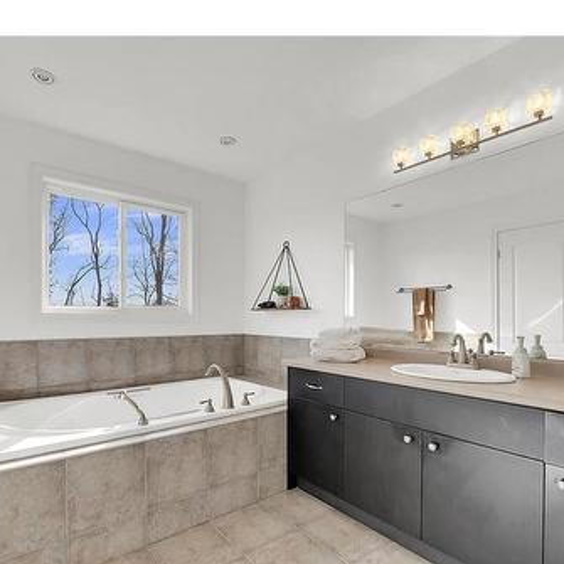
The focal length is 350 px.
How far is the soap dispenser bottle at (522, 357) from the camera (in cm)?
159.3
